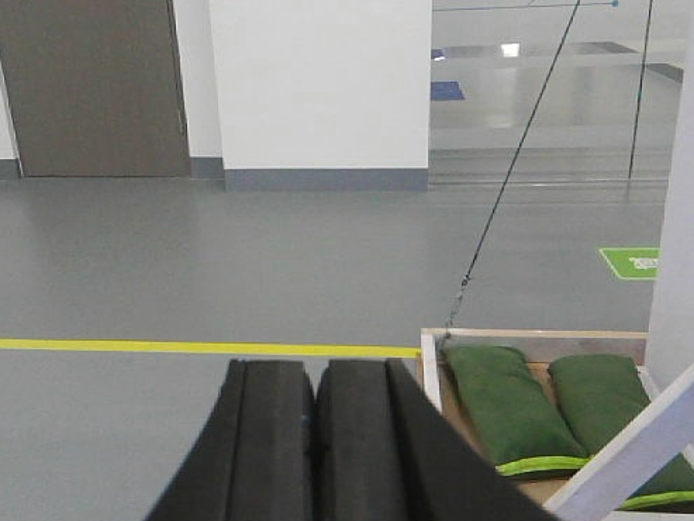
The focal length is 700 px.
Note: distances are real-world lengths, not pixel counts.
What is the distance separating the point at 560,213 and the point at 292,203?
3.769ft

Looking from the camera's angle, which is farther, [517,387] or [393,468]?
[517,387]

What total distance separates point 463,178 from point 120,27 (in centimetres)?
180.9

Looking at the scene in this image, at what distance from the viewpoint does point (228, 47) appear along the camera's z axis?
10.053 ft

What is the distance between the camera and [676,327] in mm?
1555

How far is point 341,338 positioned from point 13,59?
8.167ft

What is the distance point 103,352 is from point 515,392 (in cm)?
114.0

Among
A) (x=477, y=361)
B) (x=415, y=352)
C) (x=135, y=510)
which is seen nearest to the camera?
(x=135, y=510)

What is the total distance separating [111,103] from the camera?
3.45 meters

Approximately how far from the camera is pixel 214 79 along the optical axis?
3350mm

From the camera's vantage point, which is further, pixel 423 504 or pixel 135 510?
pixel 135 510

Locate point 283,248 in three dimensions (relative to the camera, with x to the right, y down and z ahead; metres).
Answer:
(-0.242, -0.045, 2.644)

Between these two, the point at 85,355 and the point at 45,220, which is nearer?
the point at 85,355

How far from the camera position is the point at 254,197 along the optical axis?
321.5cm

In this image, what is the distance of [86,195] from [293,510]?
138.94 inches

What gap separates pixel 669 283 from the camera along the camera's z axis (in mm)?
1584

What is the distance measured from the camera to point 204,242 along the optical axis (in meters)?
2.71

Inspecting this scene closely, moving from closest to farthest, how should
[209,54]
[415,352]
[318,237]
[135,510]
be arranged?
[135,510], [415,352], [318,237], [209,54]

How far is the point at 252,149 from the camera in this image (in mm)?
3236

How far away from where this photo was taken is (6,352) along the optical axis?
6.543ft

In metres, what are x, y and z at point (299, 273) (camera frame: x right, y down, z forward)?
(-0.167, 0.048, 2.429)

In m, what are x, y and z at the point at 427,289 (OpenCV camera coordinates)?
(0.262, 0.094, 2.289)

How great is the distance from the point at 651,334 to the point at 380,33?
6.018ft
